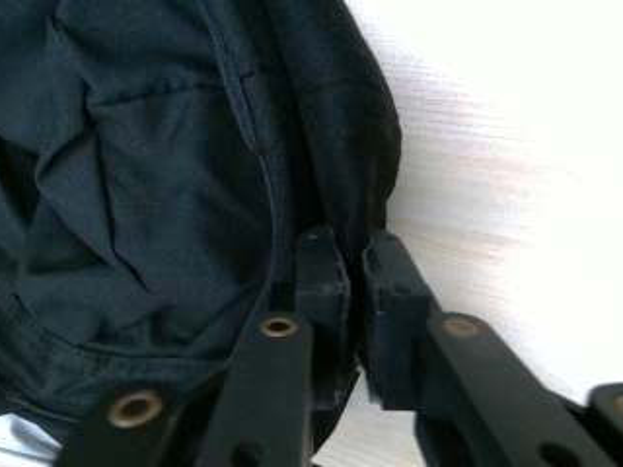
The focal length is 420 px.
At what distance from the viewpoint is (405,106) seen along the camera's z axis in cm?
14.6

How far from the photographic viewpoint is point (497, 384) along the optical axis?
58 mm

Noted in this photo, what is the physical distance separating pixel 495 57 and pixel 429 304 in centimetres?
9.8

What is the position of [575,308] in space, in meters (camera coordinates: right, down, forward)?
(0.087, 0.025, 0.140)

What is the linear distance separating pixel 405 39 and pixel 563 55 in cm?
4.8

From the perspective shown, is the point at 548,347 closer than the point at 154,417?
No

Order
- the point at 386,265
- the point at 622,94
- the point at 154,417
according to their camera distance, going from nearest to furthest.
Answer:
the point at 154,417
the point at 386,265
the point at 622,94

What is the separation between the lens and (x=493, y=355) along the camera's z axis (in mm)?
64

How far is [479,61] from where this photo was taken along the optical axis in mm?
136

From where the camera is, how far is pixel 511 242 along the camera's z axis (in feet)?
0.47

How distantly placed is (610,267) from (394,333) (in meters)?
0.10

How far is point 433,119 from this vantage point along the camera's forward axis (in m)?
0.14

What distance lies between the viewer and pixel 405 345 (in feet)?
0.26

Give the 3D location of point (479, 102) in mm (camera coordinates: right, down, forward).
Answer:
(55, -43, 138)

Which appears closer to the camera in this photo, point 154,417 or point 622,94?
point 154,417

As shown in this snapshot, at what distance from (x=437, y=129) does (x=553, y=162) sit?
38 millimetres

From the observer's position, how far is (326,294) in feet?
0.25

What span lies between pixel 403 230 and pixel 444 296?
2.8 cm

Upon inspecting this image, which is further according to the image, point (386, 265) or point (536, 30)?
point (536, 30)

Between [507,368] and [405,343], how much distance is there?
0.02 meters

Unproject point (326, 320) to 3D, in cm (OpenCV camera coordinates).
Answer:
(0.3, 1.6, 7.8)

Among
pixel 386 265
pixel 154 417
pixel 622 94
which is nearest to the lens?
pixel 154 417

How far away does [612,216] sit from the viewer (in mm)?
132
